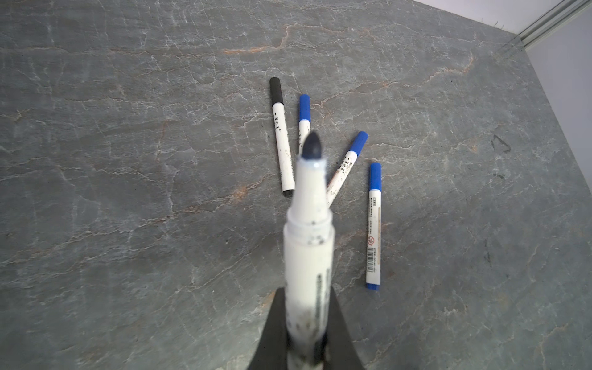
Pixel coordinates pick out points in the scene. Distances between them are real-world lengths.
measured distance pixel x=102, y=312 to pixel x=532, y=231 - 21.8 in.
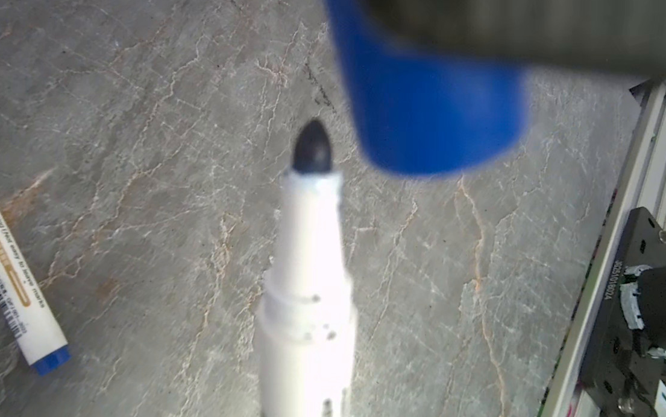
measured distance pixel x=437, y=276 to pixel x=554, y=261 - 4.9 in.
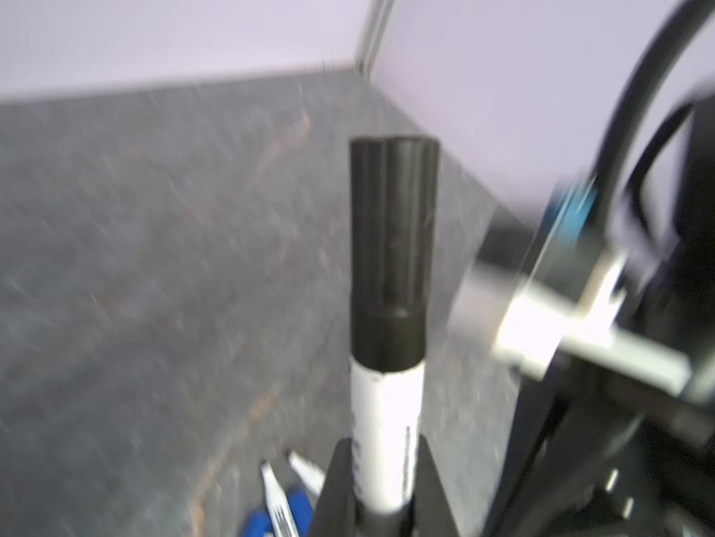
measured distance pixel x=172, y=316 to pixel x=206, y=180 - 6.6 in.
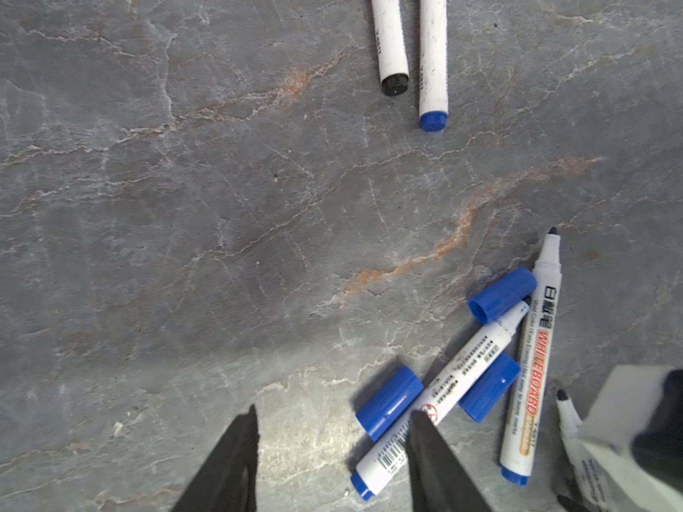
measured distance pixel x=83, y=490 to pixel x=14, y=356 - 2.5 in.
